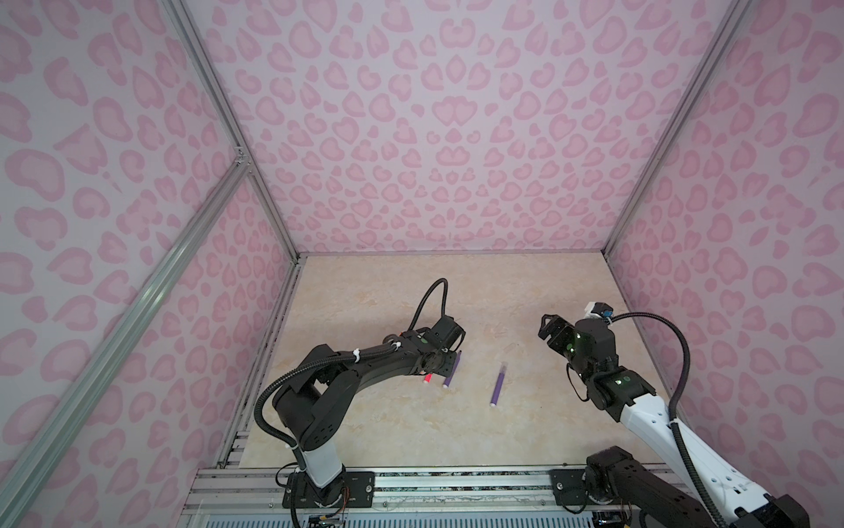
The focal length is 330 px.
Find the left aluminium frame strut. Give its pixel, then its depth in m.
(240, 163), 0.915 m
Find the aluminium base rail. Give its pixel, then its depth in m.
(255, 491), 0.764 m
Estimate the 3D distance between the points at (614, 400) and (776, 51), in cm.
76.6
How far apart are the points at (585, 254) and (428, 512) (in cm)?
98.9
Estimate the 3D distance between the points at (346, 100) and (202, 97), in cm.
33.8
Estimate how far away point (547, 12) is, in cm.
73.8
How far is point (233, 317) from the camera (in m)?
0.925
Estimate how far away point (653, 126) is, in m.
0.910
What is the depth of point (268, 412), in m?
0.873
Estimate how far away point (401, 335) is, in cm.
65.7
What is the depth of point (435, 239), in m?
1.223
